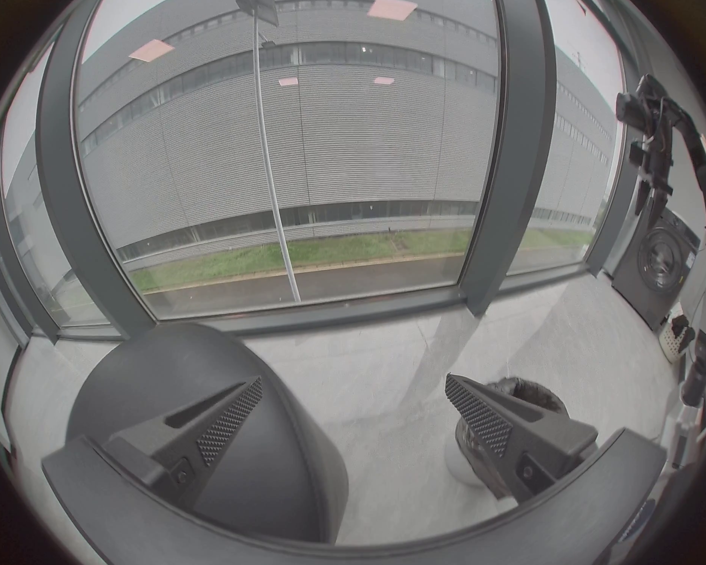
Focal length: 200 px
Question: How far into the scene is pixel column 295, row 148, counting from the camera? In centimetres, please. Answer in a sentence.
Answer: The range from the camera to pixel column 295, row 148 is 43.0 cm.

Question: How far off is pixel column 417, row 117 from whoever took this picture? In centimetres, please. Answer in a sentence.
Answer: Measured from the camera, pixel column 417, row 117 is 41.9 cm away.

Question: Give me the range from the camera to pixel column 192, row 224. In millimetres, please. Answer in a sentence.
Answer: The depth of pixel column 192, row 224 is 482 mm.

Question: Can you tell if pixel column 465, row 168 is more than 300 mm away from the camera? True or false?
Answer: True.

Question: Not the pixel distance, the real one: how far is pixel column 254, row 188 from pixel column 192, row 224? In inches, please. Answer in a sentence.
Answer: The distance separating pixel column 254, row 188 and pixel column 192, row 224 is roughly 9.3 in.

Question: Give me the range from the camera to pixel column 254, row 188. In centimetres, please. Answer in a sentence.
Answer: Relative to the camera, pixel column 254, row 188 sits at a depth of 46.9 cm.

